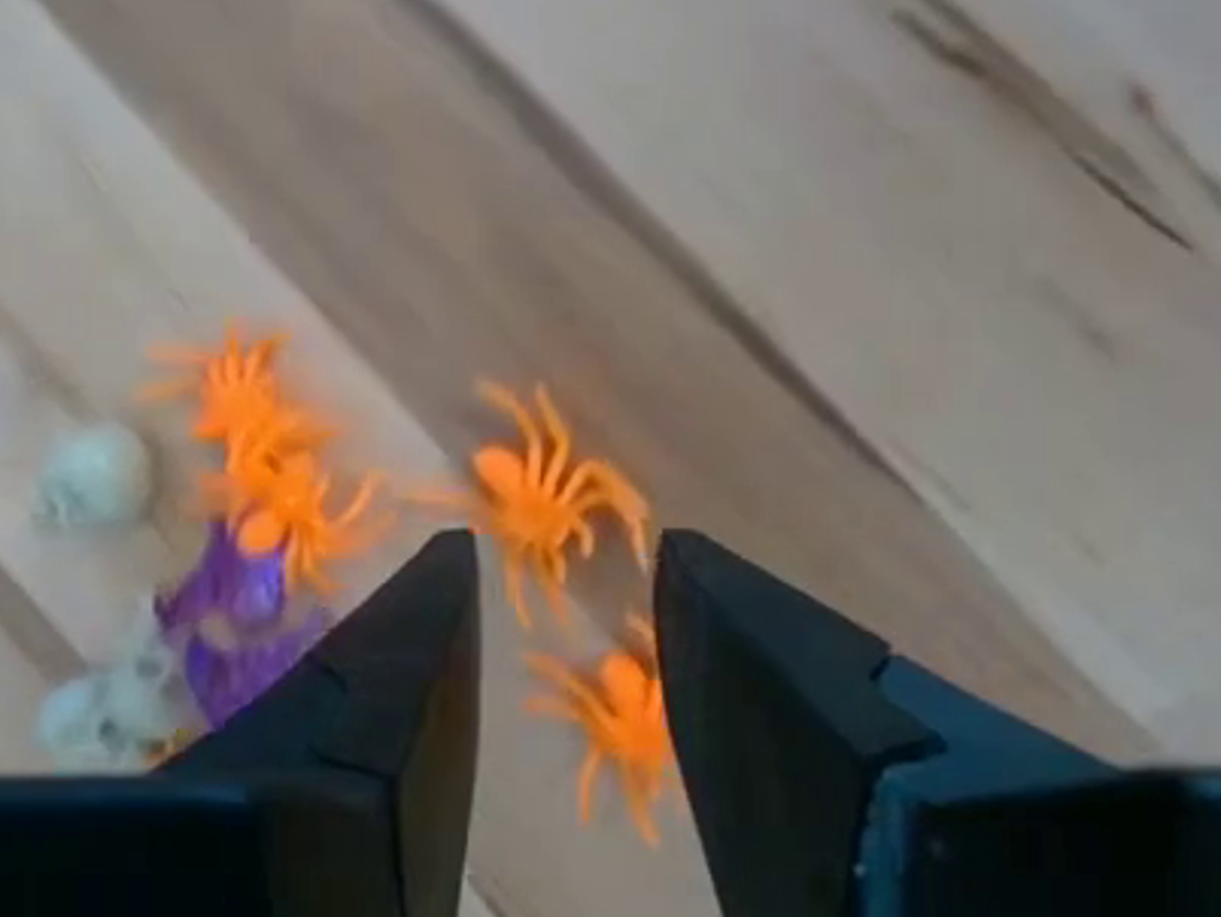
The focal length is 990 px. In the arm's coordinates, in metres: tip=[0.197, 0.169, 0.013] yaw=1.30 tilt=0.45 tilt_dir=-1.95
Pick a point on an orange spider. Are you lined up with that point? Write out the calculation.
Orange spider: pixel (533, 505)
Going straight down, the gripper lands at: (643, 497)
Offset right in the image ≈ -0.015 m
Offset up in the image ≈ -0.003 m
Image right, in the arm's axes = (cos(yaw), sin(yaw)) = (cos(1.30), sin(1.30)) = (0.267, 0.964)
Image up, in the arm's axes = (-sin(yaw), cos(yaw)) = (-0.964, 0.267)
Move = offset right × image right + offset up × image up = -0.015 × (0.267, 0.964) + (-0.003) × (-0.964, 0.267) = (-0.001, -0.015) m
New position = tip + move = (0.197, 0.169) + (-0.001, -0.015) = (0.196, 0.154) m
Distance to move = √((-0.001)² + (-0.015)²) = 0.015 m
Lined up (within 0.02 m)? 0.015 < 0.02, so yes
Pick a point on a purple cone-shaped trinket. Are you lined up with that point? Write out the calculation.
Purple cone-shaped trinket: pixel (235, 584)
Going straight down, the gripper lands at: (643, 497)
Offset right in the image ≈ -0.063 m
Offset up in the image ≈ -0.024 m
Image right, in the arm's axes = (cos(yaw), sin(yaw)) = (cos(1.30), sin(1.30)) = (0.267, 0.964)
Image up, in the arm's axes = (-sin(yaw), cos(yaw)) = (-0.964, 0.267)
Move = offset right × image right + offset up × image up = -0.063 × (0.267, 0.964) + (-0.024) × (-0.964, 0.267) = (0.006, -0.067) m
New position = tip + move = (0.197, 0.169) + (0.006, -0.067) = (0.203, 0.102) m
Distance to move = √(0.006² + (-0.067)²) = 0.067 m
Lined up (within 0.02 m)? 0.067 ≥ 0.02, so no
